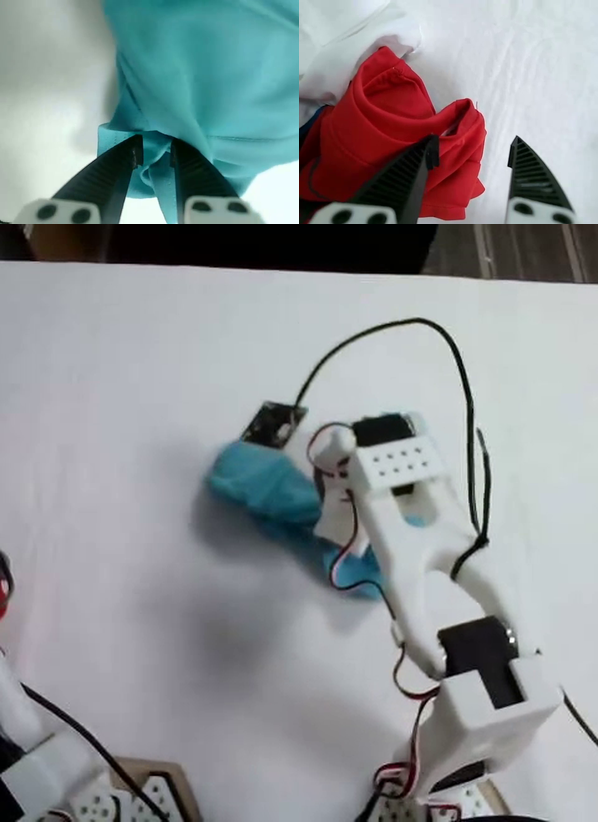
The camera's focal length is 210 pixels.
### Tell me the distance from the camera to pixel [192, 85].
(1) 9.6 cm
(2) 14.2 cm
2

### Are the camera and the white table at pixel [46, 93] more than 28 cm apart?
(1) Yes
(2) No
2

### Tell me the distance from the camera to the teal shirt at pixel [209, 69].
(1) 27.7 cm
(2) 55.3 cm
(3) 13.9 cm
3

